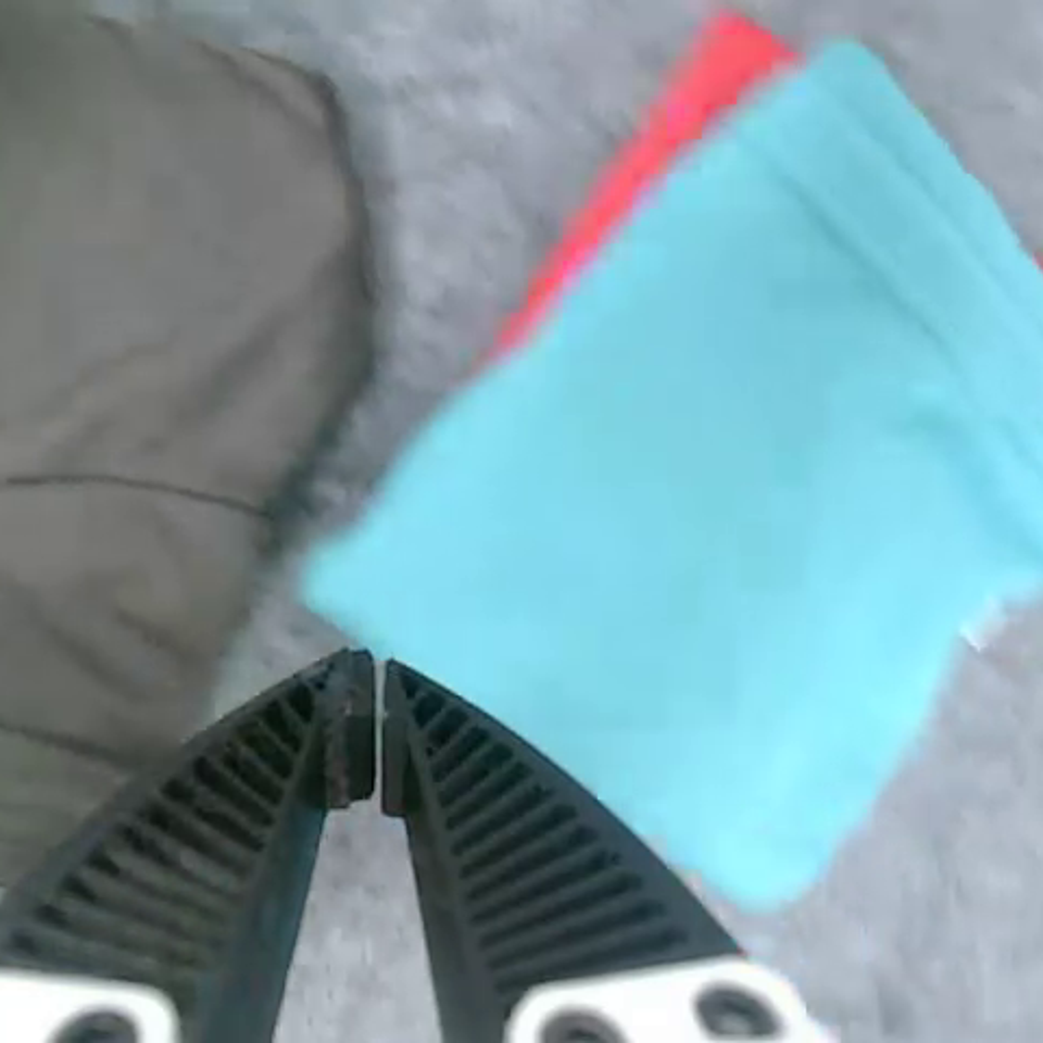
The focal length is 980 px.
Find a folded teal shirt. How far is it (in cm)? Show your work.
Position in the image: (752, 476)
Edge pixels: (533, 286), (982, 630)
Apparent size = √((982 - 533)² + (630 - 286)²) = 566 px
Physical size ≈ 13.7 cm
Distance = focal length × physical size / apparent size = 980 × 13.7 / 566 = 23.7 cm
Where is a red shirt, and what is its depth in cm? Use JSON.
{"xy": [685, 109], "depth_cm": 22.9}
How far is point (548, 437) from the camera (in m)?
0.214
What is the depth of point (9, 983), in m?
0.072
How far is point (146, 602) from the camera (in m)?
0.252
